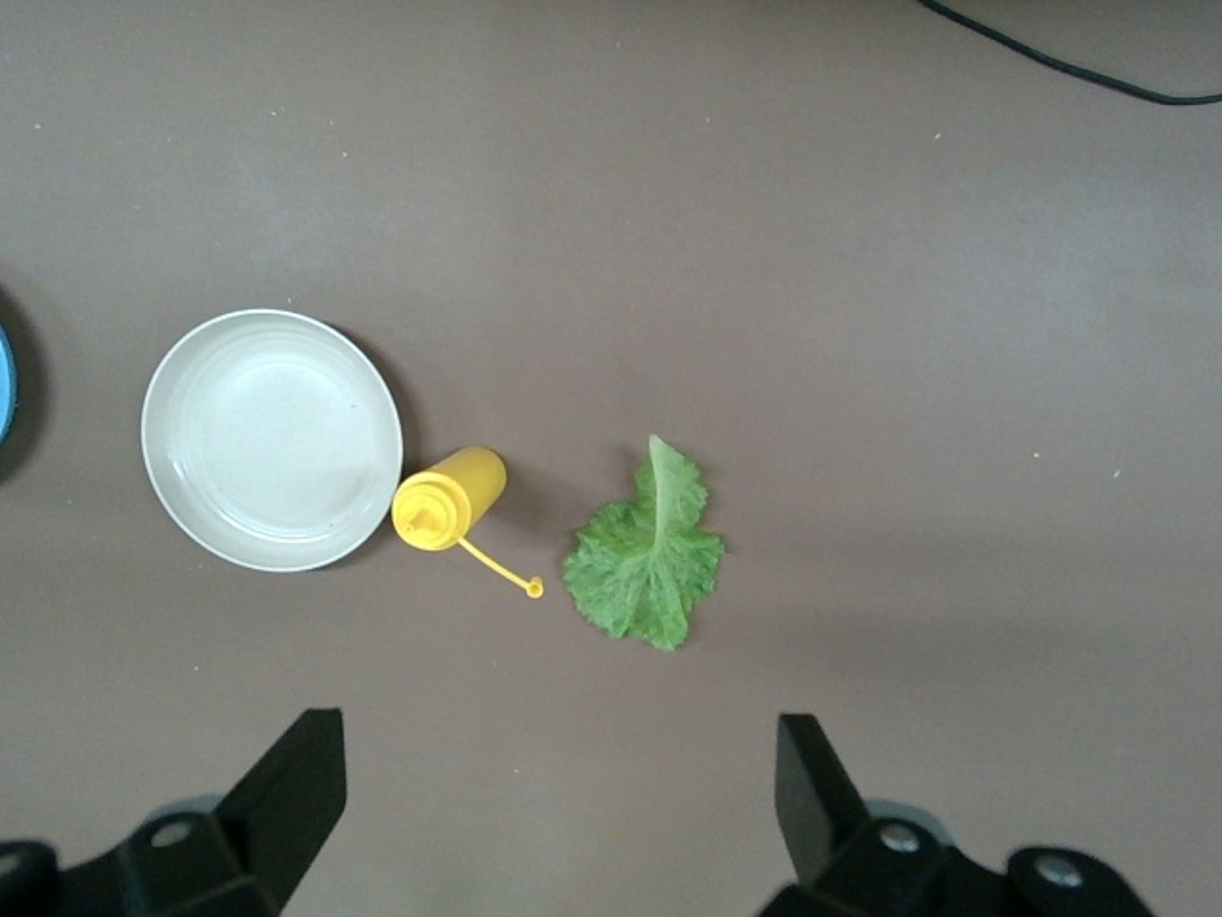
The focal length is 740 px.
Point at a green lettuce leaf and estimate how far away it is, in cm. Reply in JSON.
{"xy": [642, 564], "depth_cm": 56.2}
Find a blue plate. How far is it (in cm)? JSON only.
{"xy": [6, 352], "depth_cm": 55.1}
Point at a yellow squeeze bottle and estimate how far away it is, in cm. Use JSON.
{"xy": [443, 497], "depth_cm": 42.5}
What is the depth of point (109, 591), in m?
0.600
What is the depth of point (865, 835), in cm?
10.6
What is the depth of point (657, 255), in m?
0.547
